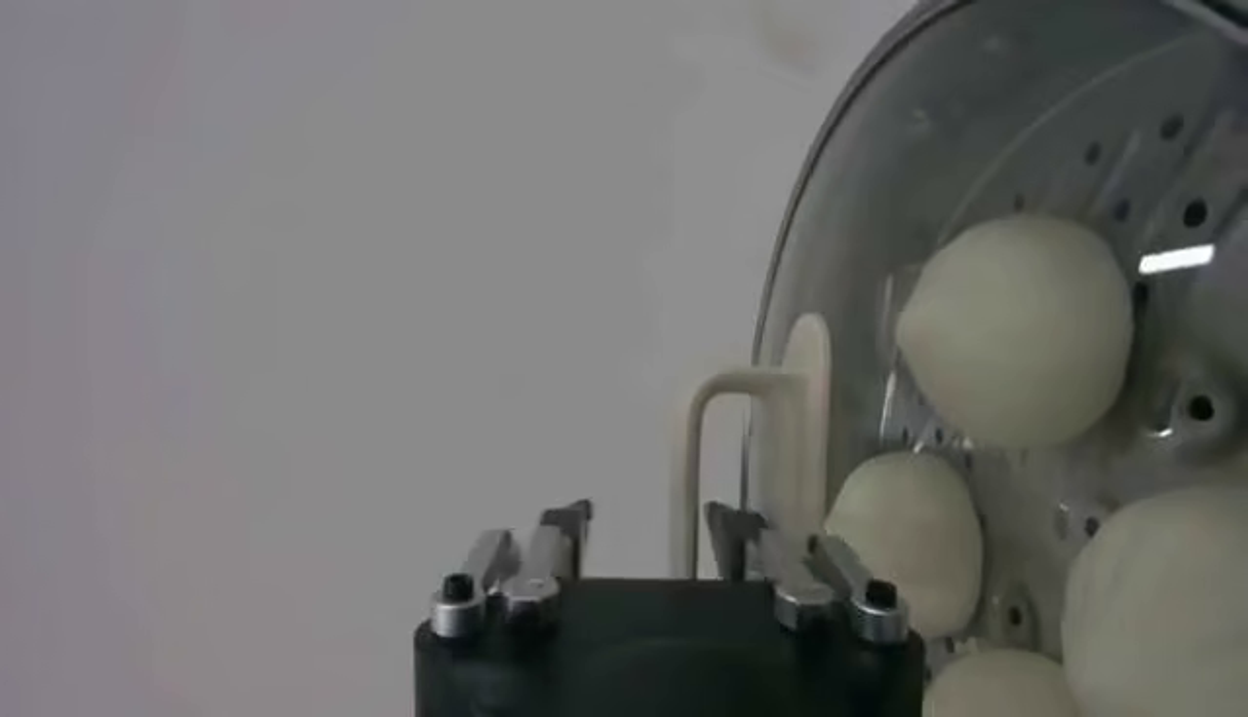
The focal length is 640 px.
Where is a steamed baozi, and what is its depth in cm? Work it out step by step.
Location: (1014, 328)
Edges: (956, 238), (1091, 427)
Apparent span = √((1091 − 956)² + (427 − 238)²) = 232 px
Actual span ≈ 7.6 cm
Distance from the camera = focal length × actual span ÷ apparent span = 640 × 7.6 ÷ 232 = 21.0 cm
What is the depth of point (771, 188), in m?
0.540
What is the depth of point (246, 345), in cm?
49.5
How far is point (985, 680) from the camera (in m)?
0.214
